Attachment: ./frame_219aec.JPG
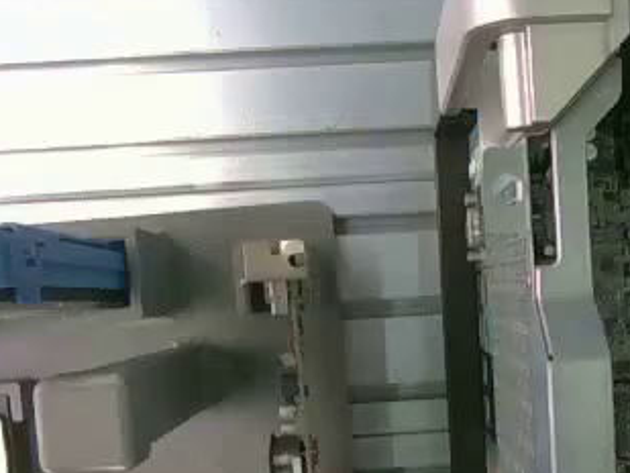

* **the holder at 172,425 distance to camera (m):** 0.297
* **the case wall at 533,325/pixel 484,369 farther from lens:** pixel 484,369
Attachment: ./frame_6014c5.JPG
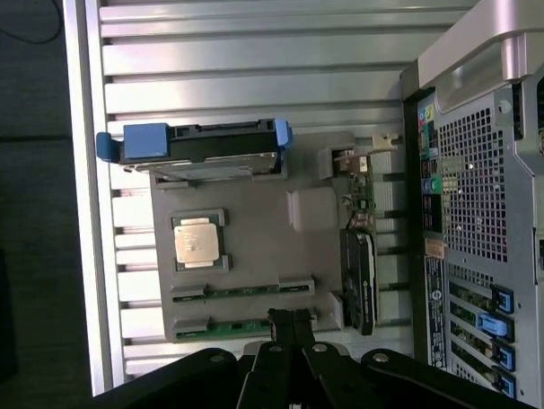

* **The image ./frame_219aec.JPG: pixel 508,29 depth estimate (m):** 0.217
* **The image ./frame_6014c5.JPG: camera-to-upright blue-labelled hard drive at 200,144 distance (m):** 0.222
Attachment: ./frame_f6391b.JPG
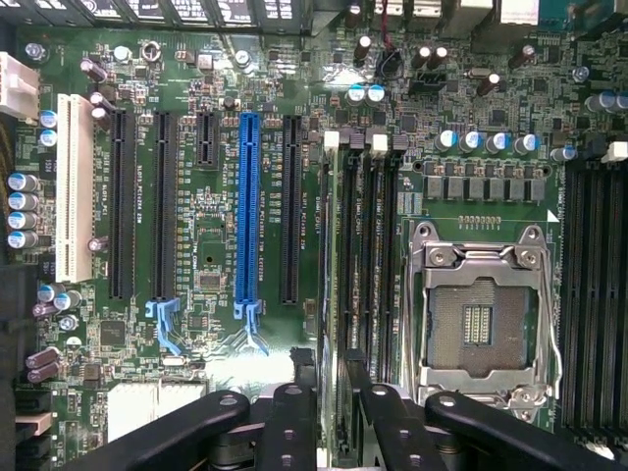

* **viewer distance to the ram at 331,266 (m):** 0.186
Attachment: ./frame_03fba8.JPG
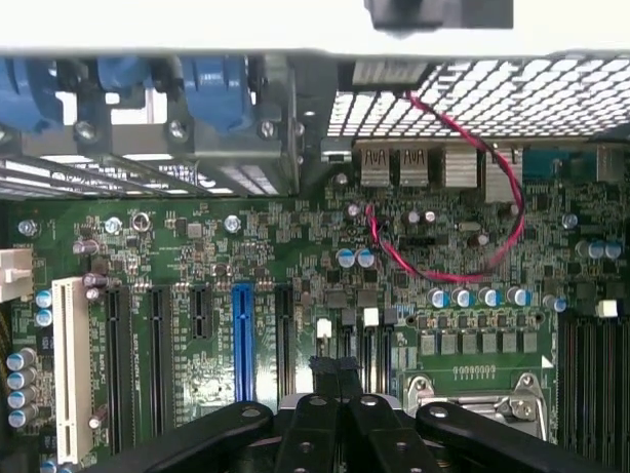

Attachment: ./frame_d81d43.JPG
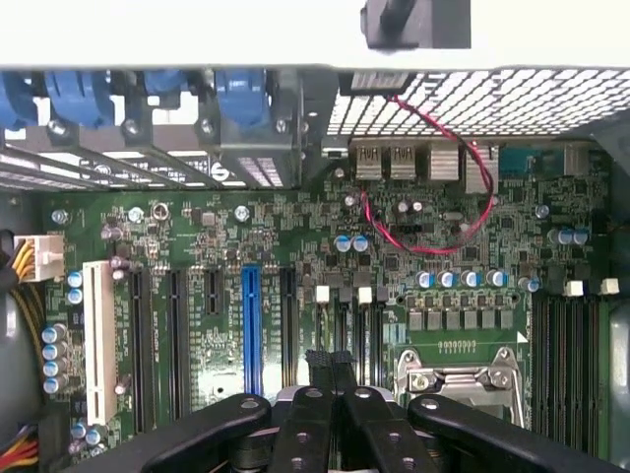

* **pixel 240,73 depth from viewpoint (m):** 0.092
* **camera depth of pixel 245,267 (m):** 0.208
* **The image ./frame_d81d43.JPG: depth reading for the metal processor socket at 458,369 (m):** 0.218
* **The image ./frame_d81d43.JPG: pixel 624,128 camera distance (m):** 0.155
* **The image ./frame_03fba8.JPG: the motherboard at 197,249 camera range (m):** 0.201
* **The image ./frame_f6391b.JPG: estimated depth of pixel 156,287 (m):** 0.185
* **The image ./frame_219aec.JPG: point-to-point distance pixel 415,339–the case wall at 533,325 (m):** 0.154
